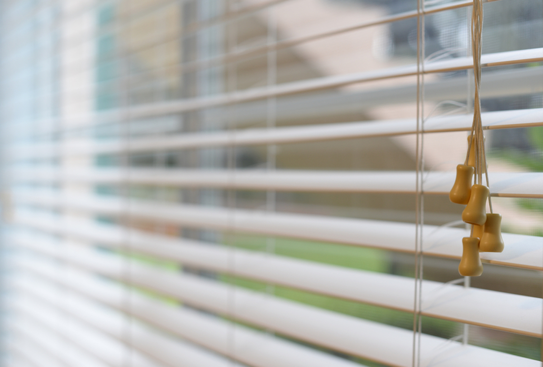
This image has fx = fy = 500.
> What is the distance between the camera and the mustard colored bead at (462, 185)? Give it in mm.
About 383 millimeters.
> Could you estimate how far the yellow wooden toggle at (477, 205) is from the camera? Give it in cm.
The depth is 37.2 centimeters.
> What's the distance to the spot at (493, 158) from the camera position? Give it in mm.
Roughly 495 millimeters.
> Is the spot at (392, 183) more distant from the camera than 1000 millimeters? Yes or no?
No.
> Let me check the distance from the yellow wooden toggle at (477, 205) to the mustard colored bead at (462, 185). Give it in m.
I'd say 0.020 meters.
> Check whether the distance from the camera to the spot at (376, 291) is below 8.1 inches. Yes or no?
No.
